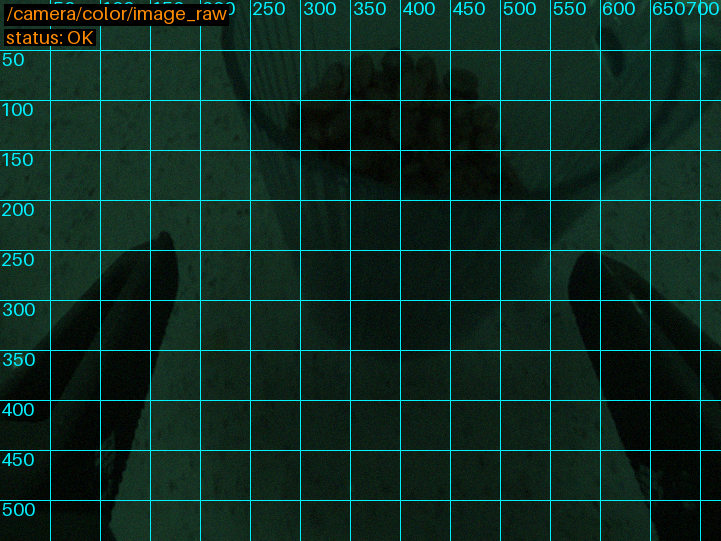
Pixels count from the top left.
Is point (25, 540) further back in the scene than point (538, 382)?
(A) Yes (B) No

(B)

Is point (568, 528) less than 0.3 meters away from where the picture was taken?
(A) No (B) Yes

(B)

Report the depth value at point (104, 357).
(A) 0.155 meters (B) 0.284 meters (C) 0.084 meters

(C)

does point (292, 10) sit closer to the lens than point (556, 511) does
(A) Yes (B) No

(A)

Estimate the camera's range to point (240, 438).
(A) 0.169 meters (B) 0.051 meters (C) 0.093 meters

(A)

